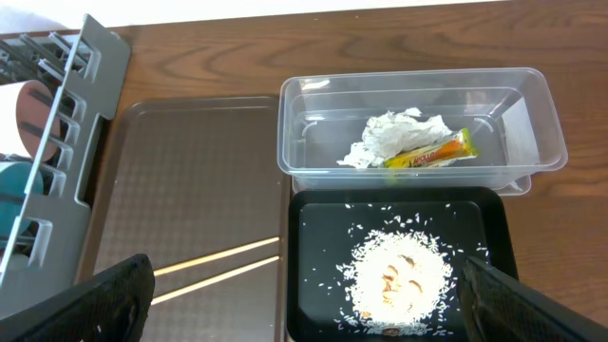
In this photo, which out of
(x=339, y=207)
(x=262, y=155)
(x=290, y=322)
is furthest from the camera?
(x=262, y=155)

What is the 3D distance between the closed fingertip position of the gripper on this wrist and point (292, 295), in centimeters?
32.6

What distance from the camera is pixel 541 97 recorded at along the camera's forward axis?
359mm

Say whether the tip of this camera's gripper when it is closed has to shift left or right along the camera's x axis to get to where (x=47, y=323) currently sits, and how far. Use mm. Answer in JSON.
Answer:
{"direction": "left", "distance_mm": 48}

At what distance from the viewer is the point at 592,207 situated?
1.314 feet

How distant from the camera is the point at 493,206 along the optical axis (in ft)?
1.280

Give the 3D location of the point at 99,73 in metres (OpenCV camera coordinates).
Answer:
(-0.335, -0.159, 0.506)

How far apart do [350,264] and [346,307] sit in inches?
2.07

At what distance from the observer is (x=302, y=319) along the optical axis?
1.282ft

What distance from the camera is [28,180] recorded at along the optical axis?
1.341 ft

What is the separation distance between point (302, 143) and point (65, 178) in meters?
0.348

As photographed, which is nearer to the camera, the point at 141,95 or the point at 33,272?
the point at 33,272

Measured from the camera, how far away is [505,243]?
0.367 metres

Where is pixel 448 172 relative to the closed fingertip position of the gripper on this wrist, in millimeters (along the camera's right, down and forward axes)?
(171, -32, 260)

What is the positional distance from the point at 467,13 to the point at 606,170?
12.53 inches

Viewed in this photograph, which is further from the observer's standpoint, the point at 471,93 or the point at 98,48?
the point at 98,48

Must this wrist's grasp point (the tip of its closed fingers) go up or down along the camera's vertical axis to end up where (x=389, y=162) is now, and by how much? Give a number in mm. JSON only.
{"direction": "up", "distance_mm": 44}

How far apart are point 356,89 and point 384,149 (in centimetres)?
9.2

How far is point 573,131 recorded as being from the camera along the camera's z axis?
438 mm

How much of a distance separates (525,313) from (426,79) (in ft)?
1.233

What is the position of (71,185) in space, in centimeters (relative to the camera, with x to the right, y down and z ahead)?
(-33.9, 2.4, 45.0)

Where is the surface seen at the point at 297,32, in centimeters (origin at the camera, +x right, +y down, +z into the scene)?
(-0.6, -24.6, 55.2)

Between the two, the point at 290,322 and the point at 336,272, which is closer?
the point at 290,322

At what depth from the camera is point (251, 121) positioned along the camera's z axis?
499mm

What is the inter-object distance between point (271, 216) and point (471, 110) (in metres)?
0.327

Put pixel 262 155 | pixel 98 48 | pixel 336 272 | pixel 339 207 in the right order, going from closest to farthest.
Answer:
1. pixel 336 272
2. pixel 339 207
3. pixel 262 155
4. pixel 98 48

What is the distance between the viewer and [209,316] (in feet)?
1.330
